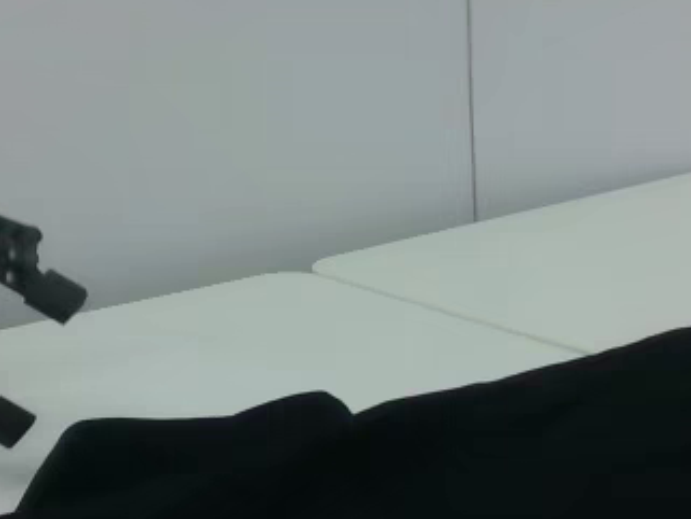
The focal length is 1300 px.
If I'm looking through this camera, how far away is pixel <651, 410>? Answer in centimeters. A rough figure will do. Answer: ~59cm
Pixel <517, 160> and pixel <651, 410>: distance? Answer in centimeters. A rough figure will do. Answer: ~49cm
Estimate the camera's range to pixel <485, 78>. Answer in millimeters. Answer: ~1030mm
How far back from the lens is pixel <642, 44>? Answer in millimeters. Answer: ~1094mm
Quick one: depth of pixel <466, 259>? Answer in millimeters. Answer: ~905mm
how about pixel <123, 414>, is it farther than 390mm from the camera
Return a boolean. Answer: true
